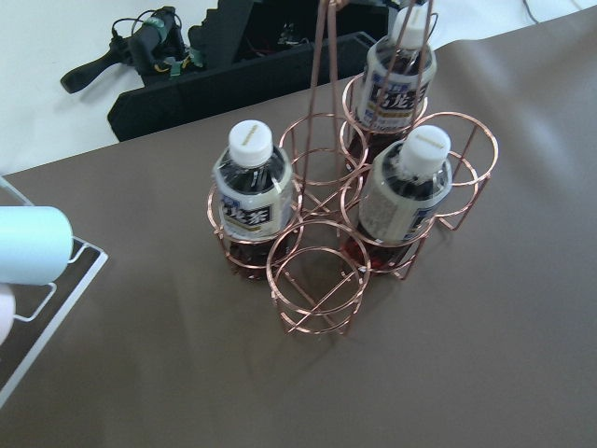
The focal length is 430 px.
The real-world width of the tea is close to 0.063 meters.
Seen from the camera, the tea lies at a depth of 0.353 meters.
